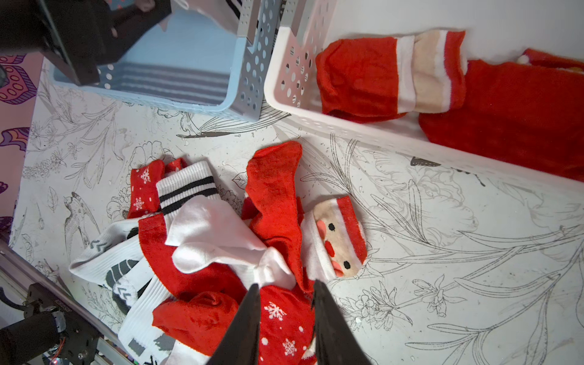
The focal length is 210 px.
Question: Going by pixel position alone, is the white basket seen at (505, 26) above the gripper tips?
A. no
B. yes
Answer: B. yes

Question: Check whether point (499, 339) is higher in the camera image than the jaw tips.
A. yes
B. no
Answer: B. no

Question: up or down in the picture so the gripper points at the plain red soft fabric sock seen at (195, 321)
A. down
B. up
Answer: A. down

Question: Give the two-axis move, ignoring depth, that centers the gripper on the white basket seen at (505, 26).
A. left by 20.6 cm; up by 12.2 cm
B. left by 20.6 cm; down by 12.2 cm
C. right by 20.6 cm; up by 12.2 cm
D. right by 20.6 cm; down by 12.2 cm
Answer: C. right by 20.6 cm; up by 12.2 cm

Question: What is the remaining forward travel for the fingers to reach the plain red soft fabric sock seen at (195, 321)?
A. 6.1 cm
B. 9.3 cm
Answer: A. 6.1 cm

